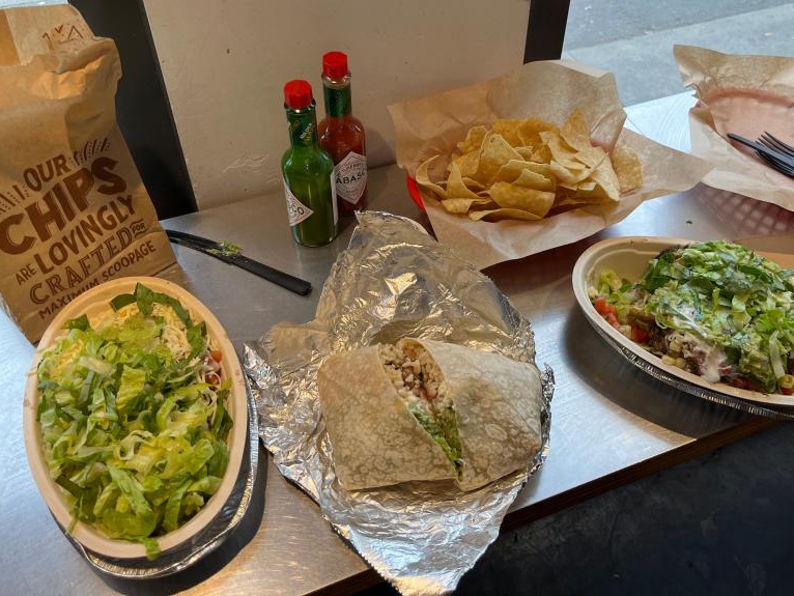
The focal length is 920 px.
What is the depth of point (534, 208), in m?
0.776
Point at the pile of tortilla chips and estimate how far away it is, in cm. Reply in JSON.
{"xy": [530, 171], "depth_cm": 76.5}
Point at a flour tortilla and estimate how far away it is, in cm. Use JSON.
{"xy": [405, 442], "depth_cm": 62.1}
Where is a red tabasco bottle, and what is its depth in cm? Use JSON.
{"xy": [343, 135], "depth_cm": 77.1}
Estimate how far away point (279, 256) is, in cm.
81.0
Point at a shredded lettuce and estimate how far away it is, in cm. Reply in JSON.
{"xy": [135, 419], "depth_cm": 62.3}
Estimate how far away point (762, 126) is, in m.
0.898
